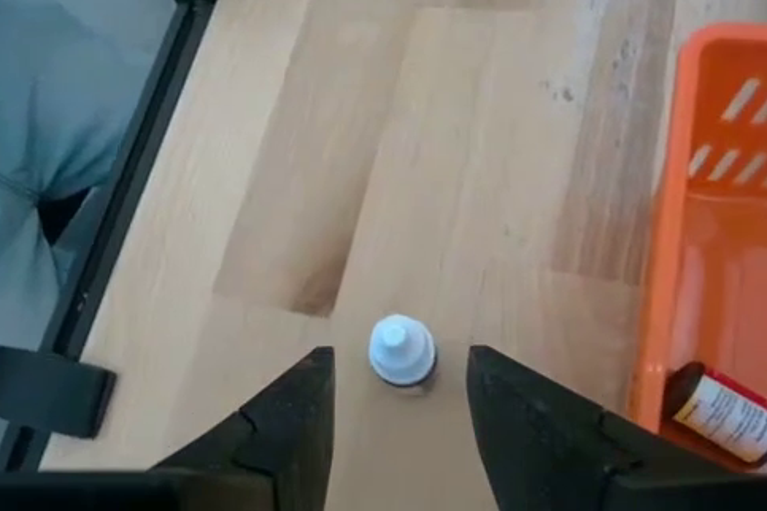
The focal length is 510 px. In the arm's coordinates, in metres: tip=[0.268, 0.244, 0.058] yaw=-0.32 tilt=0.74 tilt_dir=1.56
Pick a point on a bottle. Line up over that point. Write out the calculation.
Bottle: pixel (399, 351)
Going straight down, the gripper lands at: (418, 381)
Error right in the picture ~ -0.002 m
Error up in the picture ~ 0.007 m
Picture right, in the arm's axes = (cos(yaw), sin(yaw)) = (cos(-0.32), sin(-0.32)) = (0.949, -0.315)
Picture up, in the arm's axes = (-sin(yaw), cos(yaw)) = (0.315, 0.949)
Move = error right * picture right + error up * picture up = -0.002 * (0.949, -0.315) + 0.007 * (0.315, 0.949) = (0.000, 0.007) m
New position = tip + move = (0.268, 0.244) + (0.000, 0.007) = (0.268, 0.251) m
Length of the move = sqrt(0.000**2 + 0.007**2) = 0.007 m
Lined up before moving (within 0.02 m)? 0.007 < 0.02, so yes
